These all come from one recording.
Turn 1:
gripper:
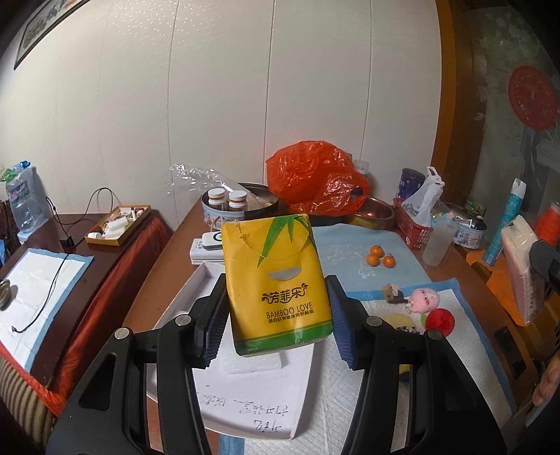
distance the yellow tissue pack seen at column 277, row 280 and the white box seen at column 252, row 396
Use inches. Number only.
10.5

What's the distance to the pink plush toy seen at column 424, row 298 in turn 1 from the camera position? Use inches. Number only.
14.7

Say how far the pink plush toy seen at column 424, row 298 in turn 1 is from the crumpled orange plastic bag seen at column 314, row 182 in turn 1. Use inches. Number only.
17.1

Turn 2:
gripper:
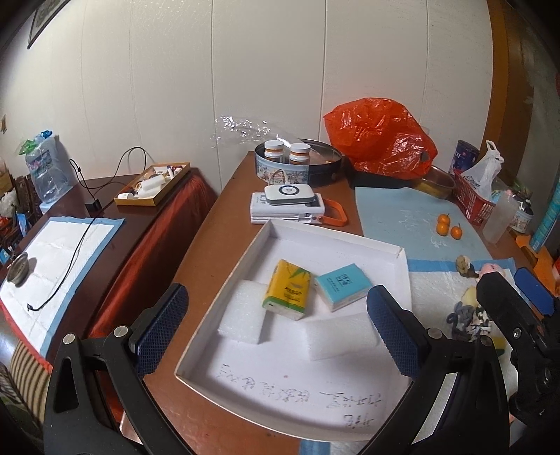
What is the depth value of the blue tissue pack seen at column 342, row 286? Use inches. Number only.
11.3

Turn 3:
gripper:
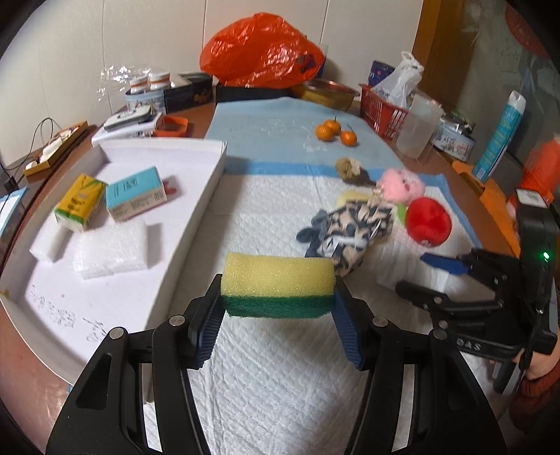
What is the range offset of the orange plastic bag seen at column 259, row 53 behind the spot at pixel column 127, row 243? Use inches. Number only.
8.3

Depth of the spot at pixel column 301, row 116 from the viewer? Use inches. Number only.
17.7

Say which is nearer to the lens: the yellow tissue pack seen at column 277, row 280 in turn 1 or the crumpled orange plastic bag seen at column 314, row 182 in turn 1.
yellow tissue pack

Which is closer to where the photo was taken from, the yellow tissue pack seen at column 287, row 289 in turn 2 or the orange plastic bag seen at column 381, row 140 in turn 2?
yellow tissue pack

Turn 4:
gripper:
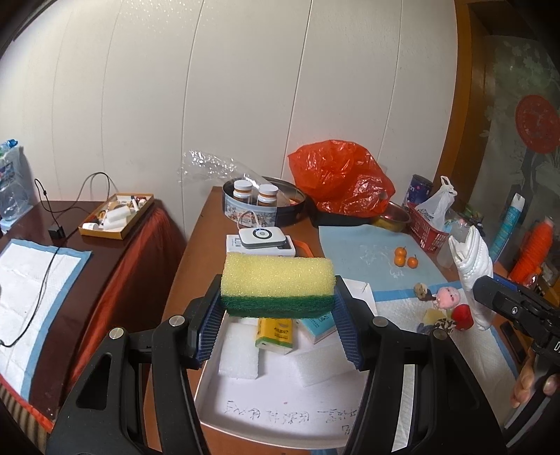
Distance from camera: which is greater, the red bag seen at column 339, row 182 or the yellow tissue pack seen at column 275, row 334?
red bag

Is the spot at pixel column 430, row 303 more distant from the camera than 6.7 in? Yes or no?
Yes.

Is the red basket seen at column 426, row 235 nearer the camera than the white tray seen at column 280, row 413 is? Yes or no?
No.

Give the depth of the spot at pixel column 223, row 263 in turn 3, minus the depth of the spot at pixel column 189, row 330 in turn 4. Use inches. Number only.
5.0

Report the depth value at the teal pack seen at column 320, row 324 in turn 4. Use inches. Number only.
12.5

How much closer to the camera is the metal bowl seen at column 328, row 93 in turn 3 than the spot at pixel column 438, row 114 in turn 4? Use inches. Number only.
10.5

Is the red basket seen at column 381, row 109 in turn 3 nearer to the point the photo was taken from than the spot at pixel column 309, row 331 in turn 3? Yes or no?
No.

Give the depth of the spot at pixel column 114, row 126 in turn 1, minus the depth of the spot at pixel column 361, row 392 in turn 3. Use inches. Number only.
21.5

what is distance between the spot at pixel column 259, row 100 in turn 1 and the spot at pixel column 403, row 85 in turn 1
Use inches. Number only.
24.0

